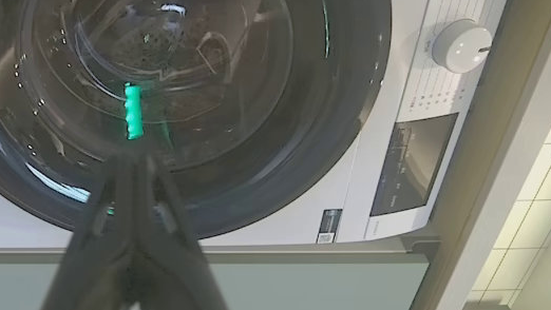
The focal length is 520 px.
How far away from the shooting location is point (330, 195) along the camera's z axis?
0.71 metres

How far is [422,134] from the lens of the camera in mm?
688

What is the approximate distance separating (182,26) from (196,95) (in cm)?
8.6

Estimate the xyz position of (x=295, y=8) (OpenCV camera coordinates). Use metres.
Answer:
(0.019, -0.148, 0.537)

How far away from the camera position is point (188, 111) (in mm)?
604

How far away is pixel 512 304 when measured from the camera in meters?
1.85

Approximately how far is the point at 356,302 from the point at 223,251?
0.756 ft

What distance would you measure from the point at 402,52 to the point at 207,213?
0.939ft

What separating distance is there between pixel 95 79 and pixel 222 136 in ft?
0.54

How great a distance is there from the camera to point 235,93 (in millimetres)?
597

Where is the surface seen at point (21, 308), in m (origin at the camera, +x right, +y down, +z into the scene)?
(-0.395, 0.247, 0.780)

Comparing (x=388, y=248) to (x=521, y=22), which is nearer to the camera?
(x=521, y=22)

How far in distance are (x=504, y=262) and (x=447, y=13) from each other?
1343 mm

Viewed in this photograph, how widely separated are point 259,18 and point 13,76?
0.891 feet

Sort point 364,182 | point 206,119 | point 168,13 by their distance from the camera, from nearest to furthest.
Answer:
point 168,13, point 206,119, point 364,182

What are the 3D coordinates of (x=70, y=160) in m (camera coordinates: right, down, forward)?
(-0.238, 0.009, 0.583)

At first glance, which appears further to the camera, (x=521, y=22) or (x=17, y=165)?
(x=521, y=22)

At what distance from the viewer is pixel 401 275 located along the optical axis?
83.7 centimetres

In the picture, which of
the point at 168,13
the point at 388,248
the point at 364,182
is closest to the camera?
the point at 168,13

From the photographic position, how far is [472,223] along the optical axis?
772mm

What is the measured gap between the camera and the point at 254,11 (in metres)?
0.54

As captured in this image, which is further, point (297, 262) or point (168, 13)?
point (297, 262)

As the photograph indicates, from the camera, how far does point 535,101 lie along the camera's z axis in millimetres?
659
